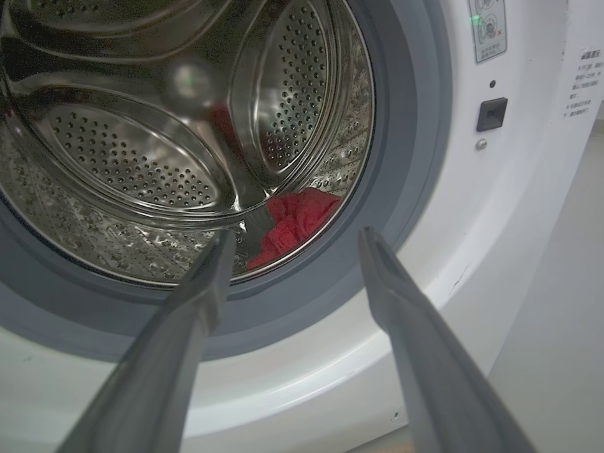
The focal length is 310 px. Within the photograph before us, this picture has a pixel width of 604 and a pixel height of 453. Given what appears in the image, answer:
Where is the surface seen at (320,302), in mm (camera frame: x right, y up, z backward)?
(16, -68, -284)

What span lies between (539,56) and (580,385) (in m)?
0.566

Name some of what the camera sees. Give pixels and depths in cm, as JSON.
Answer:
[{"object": "drum", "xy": [120, 157], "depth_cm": 54.0}, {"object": "garment", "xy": [296, 218], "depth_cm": 46.9}, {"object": "grey seal", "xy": [402, 157], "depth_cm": 24.2}]

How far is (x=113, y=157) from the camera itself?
53.8 centimetres

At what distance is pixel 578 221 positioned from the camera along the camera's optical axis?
0.818 m

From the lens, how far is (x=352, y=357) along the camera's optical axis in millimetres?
334

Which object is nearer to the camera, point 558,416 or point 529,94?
point 529,94

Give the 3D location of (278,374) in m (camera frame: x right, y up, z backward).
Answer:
(-0.025, -0.151, -0.323)

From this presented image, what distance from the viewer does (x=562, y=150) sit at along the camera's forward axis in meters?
0.245

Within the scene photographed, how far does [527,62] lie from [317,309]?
0.251 meters

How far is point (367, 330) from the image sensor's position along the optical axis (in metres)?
0.330

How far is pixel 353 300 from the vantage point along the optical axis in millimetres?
298

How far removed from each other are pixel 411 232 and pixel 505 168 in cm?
9.3

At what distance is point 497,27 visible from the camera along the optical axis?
193mm

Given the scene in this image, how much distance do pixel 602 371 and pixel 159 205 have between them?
0.841 meters

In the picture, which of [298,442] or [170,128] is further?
[170,128]

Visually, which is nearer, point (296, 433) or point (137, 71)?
point (296, 433)

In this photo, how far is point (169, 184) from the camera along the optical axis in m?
0.590
